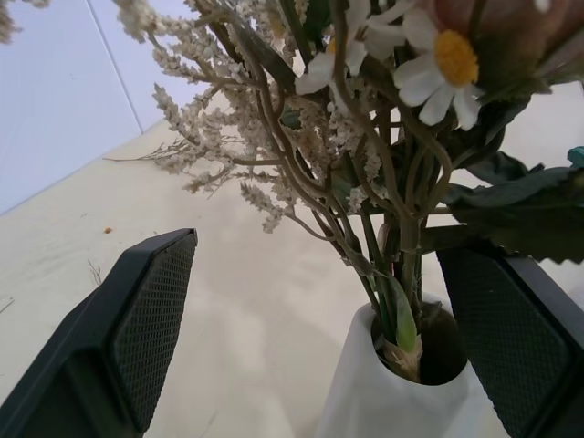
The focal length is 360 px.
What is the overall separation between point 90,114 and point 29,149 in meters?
0.089

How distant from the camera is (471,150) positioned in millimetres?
73

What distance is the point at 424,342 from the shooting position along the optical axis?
0.362 ft

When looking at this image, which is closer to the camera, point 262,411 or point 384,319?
point 384,319

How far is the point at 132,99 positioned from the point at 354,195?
1.789 feet

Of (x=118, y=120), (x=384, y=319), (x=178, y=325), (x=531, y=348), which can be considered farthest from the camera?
(x=118, y=120)

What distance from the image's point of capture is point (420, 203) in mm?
79

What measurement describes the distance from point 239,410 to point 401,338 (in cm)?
17.9

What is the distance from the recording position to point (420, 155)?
0.241 feet

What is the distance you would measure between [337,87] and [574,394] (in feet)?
0.222

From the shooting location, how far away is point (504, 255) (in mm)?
75

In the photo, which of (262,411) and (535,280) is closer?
(535,280)

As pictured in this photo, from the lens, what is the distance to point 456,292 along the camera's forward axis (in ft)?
0.290

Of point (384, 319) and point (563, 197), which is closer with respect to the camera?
point (563, 197)

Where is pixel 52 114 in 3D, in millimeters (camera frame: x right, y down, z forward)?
(-304, -135, 457)

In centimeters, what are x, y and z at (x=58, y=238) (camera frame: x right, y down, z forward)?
(-26.0, 2.1, 40.2)

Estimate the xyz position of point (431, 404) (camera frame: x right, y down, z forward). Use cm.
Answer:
(4.0, 5.2, 10.1)

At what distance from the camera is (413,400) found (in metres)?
0.102

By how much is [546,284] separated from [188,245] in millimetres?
82

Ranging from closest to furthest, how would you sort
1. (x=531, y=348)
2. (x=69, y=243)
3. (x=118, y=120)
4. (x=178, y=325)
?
(x=531, y=348) < (x=178, y=325) < (x=69, y=243) < (x=118, y=120)

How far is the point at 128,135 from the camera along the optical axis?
0.548 m

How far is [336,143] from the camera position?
8.0 centimetres
